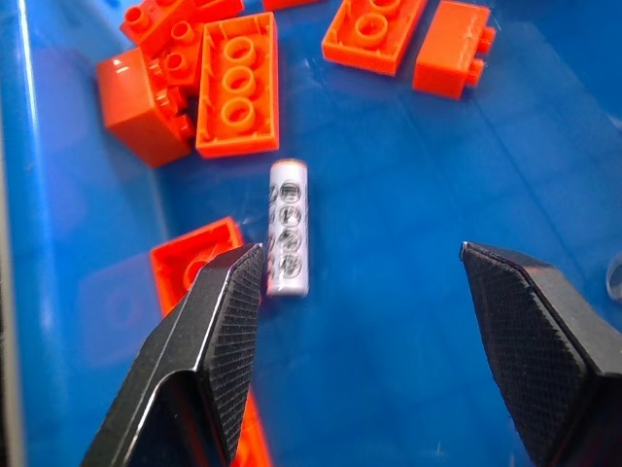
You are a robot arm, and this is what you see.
Prompt: What's the minimum gripper opening that fits around the battery in inches?
Response: Something like 0.5 in.

Prompt: Actual length of the battery, please. (Unit: inches)
Response: About 1.8 in, I think.

Prompt: Range to the orange brick near <367, 36> in inches?
Response: Roughly 5.8 in.

Prompt: Estimate depth: the battery. (Unit: inches)
Response: About 5.0 in from the camera.

